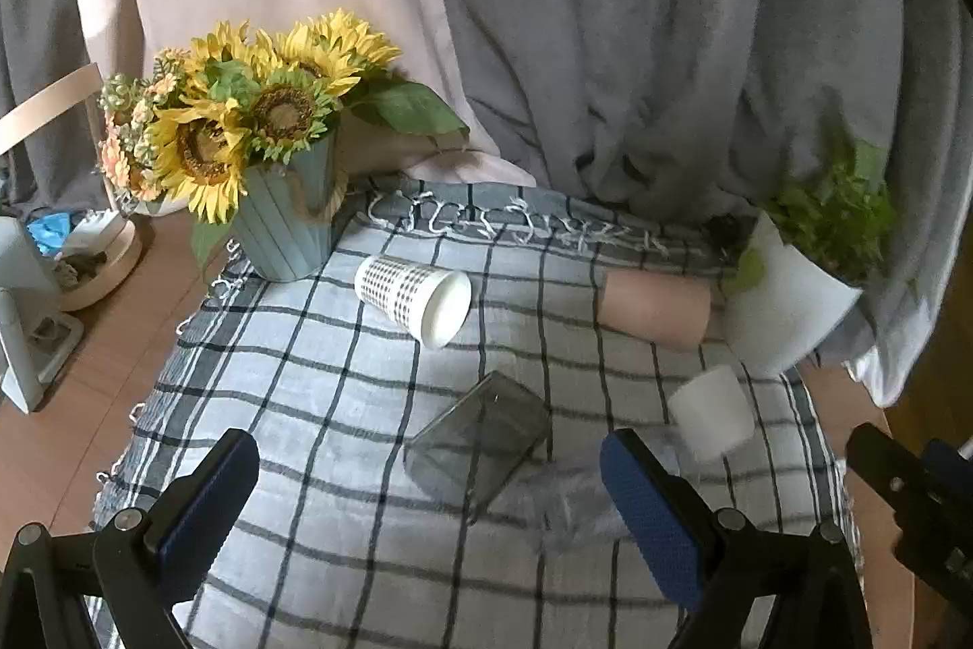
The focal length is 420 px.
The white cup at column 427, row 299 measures 5.8 cm across.
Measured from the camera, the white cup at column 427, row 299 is 33.2 cm away.
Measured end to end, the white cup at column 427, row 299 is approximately 10.7 cm.
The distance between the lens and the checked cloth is 22.5 cm.
